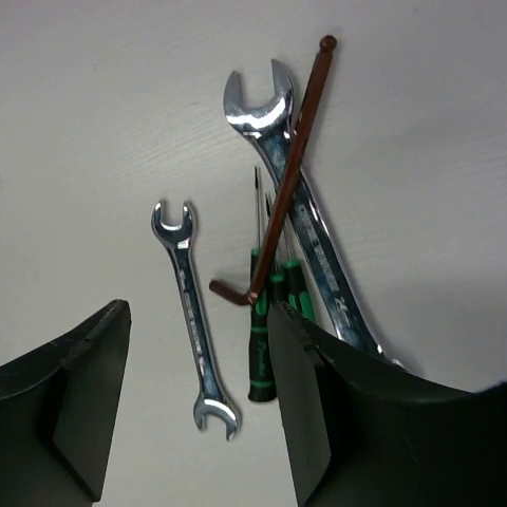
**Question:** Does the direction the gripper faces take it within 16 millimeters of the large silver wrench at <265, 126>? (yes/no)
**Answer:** No

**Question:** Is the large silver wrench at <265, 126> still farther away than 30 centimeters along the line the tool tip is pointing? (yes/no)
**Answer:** No

